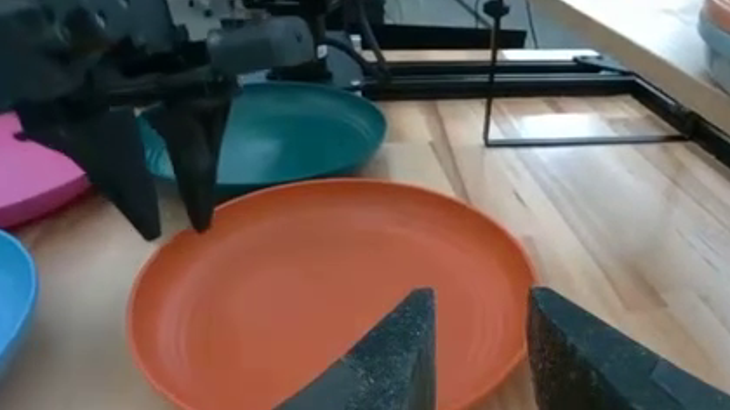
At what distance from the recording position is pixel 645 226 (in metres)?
0.37

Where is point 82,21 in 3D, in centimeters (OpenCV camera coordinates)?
(-10.5, -6.9, 22.6)

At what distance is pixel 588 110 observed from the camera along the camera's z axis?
547 millimetres

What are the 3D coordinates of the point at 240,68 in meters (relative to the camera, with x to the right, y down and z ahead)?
(-0.054, -0.060, 0.258)

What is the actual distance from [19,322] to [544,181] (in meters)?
0.34

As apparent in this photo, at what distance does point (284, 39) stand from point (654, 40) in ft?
0.55

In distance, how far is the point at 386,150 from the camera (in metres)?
0.48

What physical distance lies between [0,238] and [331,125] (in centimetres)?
25.5

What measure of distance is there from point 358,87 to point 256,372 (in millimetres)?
345

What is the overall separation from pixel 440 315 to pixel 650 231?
0.581 ft

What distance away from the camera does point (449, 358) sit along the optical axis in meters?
0.26

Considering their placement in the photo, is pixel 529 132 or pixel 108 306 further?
pixel 529 132

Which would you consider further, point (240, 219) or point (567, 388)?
point (240, 219)

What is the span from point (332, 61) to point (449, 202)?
0.28 m

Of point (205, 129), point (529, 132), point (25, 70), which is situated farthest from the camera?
point (529, 132)

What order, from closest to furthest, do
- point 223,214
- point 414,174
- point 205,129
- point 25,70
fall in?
point 25,70 < point 205,129 < point 223,214 < point 414,174

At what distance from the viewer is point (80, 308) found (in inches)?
12.57

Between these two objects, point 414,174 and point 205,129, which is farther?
point 414,174

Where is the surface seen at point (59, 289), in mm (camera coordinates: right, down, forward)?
(-168, 47, 334)

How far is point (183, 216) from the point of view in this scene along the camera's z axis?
15.49 inches

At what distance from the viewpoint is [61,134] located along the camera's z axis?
11.12 inches

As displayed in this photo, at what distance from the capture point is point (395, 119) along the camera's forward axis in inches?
21.06

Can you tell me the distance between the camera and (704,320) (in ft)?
0.95
